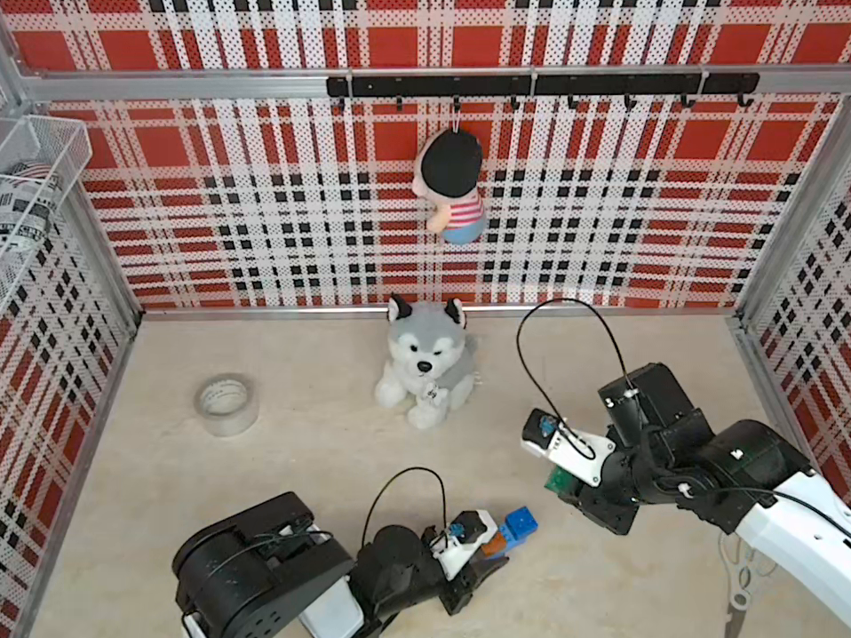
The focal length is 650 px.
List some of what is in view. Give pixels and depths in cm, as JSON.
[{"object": "hanging boy doll", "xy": [449, 167], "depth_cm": 94.4}, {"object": "black hook rail", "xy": [685, 85], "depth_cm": 90.1}, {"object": "patterned can in basket", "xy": [27, 198], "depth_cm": 79.1}]
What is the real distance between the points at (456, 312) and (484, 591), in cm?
39.2
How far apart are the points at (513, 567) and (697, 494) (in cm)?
45.6
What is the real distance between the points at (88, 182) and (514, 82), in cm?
69.0
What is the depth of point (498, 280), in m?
1.268
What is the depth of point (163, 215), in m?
1.114
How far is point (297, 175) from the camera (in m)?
1.062
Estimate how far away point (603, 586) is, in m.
0.904
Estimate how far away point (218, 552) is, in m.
0.531
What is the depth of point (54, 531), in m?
1.009
